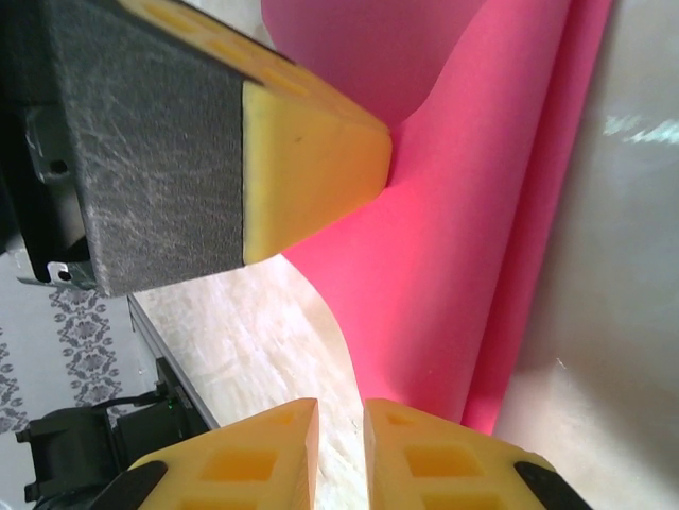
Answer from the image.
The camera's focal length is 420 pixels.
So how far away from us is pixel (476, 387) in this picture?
110 mm
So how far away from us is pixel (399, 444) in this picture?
69 mm
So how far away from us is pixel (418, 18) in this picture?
105 mm
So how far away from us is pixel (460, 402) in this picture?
113 mm
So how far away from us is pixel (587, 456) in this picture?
92 mm
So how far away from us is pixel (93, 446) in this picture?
352 mm
